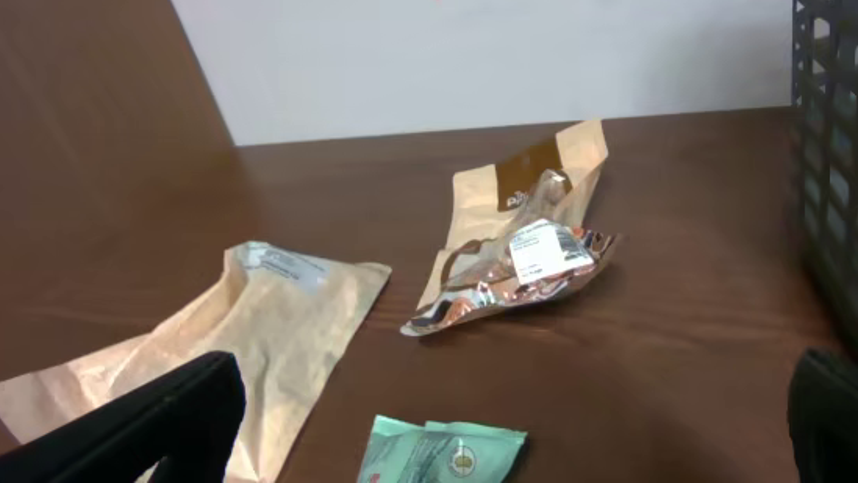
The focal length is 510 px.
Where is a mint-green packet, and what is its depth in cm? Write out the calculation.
Position in the image: (443, 452)
Edges: (366, 449), (519, 449)
Span in pixels = 519 - 366 = 153 px
True span ≈ 7.6 cm
Depth = focal length × true span / span in pixels = 510 × 7.6 / 153 = 25.3 cm
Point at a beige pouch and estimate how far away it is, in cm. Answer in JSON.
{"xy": [283, 308], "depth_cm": 35.1}
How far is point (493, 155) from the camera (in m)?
0.576
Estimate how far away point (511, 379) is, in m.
0.309
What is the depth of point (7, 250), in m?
0.466
